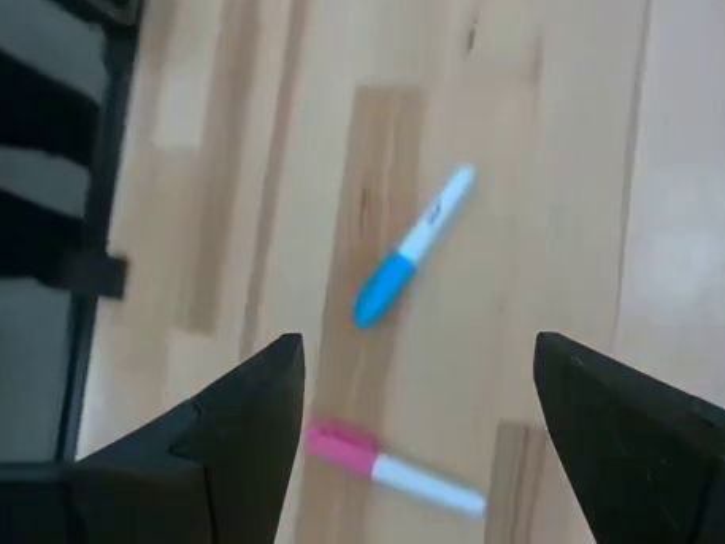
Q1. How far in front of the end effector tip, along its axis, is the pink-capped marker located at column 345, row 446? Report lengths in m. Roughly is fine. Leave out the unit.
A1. 0.10

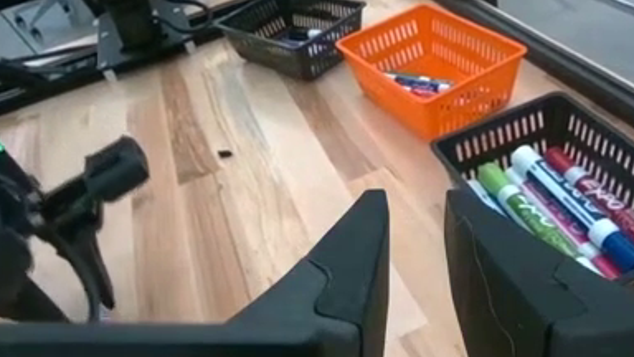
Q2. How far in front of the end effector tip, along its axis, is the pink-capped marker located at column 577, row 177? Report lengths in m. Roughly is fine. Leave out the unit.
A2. 0.24

